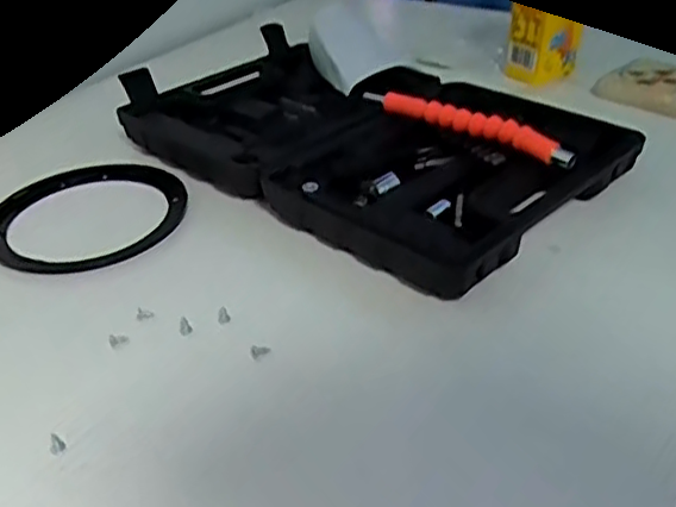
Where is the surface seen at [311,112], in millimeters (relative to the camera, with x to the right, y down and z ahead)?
(-22, -114, 613)

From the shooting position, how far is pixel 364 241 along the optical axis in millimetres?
438

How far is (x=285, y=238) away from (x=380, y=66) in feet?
0.766

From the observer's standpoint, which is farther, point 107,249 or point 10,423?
point 107,249

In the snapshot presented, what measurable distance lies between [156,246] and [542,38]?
0.386 metres

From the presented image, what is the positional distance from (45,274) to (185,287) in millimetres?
96

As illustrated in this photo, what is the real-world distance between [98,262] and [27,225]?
7.5 centimetres

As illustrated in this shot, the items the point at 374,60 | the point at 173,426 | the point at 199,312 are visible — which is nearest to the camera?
the point at 173,426

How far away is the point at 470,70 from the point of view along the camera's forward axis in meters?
0.714

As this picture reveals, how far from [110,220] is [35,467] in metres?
0.215

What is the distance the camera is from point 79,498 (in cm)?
32.1

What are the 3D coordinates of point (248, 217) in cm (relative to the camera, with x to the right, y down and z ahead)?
(-6.0, -2.4, 50.7)

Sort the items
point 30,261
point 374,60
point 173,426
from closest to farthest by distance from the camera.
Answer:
point 173,426 → point 30,261 → point 374,60

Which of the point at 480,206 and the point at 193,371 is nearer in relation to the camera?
the point at 193,371

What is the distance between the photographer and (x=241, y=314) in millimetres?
417

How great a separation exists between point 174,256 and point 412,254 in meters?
0.156

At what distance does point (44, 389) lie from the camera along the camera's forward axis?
1.228 feet

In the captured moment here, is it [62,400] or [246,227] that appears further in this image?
[246,227]

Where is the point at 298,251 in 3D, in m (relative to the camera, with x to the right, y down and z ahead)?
(-0.025, -0.001, 0.466)

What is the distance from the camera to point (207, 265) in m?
0.459

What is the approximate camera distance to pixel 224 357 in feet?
1.278

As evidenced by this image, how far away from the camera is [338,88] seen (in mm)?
640

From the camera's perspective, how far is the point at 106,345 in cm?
40.2
